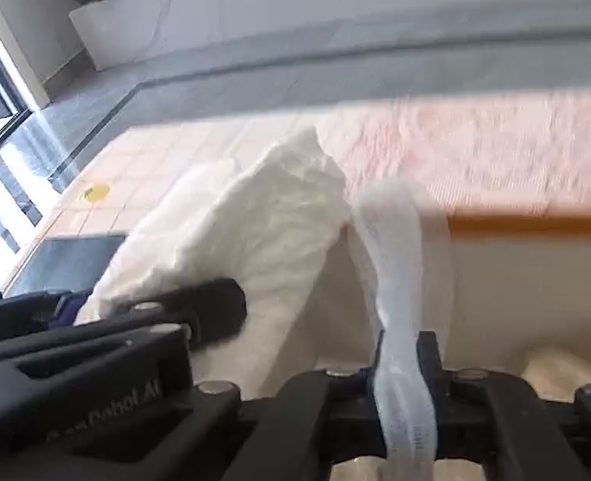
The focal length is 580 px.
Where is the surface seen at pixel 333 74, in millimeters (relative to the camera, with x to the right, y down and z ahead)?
(91, -431, 1472)

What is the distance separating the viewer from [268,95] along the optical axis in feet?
5.031

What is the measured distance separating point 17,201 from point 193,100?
0.681 m

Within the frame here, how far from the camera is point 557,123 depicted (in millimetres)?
396

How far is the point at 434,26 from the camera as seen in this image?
1.453 meters

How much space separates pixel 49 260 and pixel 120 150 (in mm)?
182

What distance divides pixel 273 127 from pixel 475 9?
45.06 inches

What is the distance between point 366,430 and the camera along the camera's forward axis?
0.287 ft

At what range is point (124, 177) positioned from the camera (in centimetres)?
60.1

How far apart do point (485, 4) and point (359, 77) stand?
0.434m

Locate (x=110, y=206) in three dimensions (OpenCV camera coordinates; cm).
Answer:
(-18.8, -3.2, 56.8)

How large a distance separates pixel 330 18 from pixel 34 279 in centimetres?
142.8

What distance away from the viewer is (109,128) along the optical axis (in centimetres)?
182.0

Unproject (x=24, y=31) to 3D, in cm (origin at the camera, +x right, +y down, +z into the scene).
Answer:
(-117.2, -83.0, 213.8)

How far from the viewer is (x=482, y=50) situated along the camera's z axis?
1287 mm

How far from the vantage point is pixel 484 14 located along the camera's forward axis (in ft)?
4.608

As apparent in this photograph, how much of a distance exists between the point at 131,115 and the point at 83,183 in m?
1.271

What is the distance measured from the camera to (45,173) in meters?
1.804
